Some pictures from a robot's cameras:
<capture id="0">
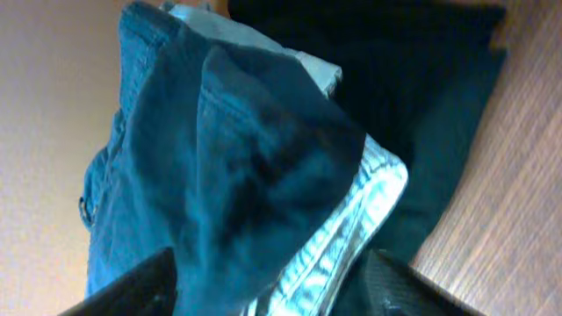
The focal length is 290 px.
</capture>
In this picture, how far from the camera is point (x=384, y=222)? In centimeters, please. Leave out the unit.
18.6
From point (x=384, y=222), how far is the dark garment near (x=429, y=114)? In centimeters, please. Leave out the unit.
7.3
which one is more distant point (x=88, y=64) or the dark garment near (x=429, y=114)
point (x=88, y=64)
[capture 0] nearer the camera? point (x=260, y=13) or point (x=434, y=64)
point (x=434, y=64)
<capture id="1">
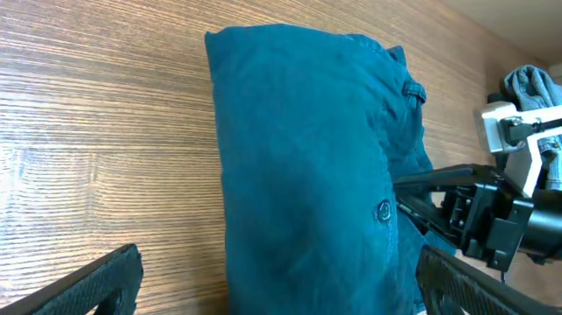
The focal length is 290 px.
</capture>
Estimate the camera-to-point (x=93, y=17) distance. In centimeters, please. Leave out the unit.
19.4
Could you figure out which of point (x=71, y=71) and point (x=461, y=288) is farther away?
point (x=71, y=71)
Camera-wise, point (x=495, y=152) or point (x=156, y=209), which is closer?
point (x=156, y=209)
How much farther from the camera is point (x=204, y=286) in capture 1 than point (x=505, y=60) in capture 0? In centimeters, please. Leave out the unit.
4.8
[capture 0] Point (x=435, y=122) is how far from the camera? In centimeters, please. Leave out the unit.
16.6
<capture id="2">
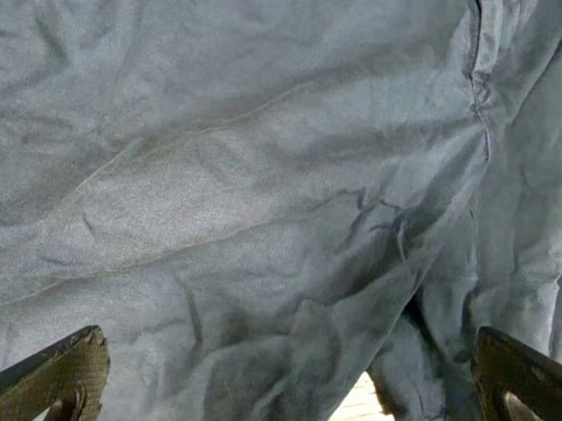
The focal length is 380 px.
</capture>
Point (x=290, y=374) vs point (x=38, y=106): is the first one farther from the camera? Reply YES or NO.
YES
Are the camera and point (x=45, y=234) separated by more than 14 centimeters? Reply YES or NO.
YES
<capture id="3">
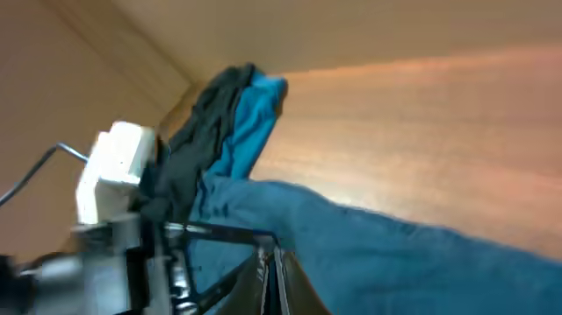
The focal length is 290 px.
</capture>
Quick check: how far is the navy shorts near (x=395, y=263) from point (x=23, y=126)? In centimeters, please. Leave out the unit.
75.6
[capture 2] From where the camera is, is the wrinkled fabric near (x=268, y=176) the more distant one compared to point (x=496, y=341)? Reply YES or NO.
YES
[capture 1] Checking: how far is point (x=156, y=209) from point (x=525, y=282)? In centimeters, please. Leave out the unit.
55.3
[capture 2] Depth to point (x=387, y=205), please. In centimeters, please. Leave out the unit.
24.9
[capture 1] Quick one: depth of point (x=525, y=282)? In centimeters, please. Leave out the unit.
44.2
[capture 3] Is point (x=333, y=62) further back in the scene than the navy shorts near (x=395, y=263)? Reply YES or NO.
YES
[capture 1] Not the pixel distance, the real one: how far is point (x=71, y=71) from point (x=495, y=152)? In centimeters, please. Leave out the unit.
32.3
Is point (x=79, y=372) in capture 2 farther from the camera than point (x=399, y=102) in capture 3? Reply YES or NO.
NO
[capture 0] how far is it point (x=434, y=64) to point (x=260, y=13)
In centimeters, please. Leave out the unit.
16.4
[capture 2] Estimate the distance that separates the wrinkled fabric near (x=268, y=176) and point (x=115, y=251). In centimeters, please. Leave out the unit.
9.3
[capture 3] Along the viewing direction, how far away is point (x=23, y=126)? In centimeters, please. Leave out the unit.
60.1
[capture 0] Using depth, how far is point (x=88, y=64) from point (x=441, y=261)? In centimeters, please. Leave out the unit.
42.6
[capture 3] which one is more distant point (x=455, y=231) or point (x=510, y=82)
point (x=510, y=82)
